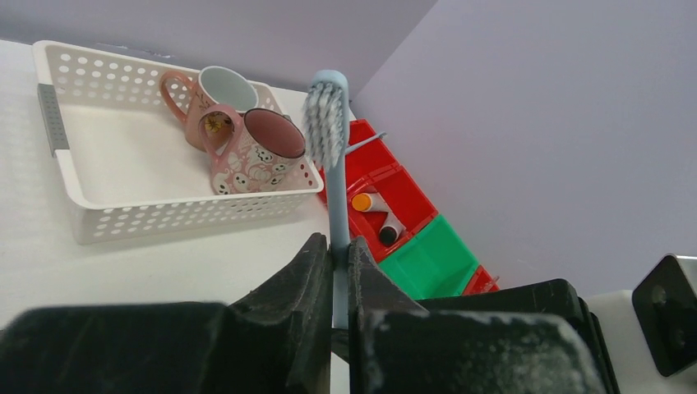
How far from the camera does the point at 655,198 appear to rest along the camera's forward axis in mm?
559

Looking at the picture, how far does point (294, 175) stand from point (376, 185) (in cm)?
17.1

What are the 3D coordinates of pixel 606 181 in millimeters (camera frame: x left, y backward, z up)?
(-430, -598, 32)

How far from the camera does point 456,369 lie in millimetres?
30

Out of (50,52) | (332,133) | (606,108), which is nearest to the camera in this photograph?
(332,133)

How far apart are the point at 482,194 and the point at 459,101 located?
20.2 cm

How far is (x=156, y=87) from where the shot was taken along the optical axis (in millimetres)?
466

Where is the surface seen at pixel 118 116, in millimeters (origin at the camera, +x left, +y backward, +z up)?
(305, -460, 110)

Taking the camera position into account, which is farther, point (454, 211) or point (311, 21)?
point (454, 211)

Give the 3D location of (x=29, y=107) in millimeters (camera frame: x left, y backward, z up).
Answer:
(366, -399, 105)

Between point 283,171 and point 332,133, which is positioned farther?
point 283,171

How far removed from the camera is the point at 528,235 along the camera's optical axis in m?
0.688

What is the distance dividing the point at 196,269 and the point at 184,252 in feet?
0.083

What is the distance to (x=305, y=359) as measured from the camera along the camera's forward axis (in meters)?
0.060

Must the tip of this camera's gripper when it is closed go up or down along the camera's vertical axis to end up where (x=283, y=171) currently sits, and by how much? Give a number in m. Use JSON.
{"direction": "up", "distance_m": 0.053}

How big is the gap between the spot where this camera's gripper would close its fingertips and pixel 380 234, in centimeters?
43.4

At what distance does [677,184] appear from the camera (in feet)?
1.775

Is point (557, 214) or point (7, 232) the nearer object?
point (7, 232)

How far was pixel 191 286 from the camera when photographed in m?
0.399

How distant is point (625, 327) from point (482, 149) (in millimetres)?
603

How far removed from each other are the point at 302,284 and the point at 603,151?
2.221 ft

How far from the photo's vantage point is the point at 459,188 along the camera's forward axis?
772mm

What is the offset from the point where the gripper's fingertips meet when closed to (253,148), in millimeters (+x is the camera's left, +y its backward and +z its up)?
(113, -271, 79)

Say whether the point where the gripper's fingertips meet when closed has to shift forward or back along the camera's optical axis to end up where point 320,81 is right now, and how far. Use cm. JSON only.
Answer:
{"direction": "back", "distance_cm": 5.2}

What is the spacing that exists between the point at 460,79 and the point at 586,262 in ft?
1.407

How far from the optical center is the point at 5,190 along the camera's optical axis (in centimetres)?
34.1

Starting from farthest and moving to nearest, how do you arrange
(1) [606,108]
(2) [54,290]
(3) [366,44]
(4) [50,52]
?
(3) [366,44] > (1) [606,108] > (4) [50,52] > (2) [54,290]
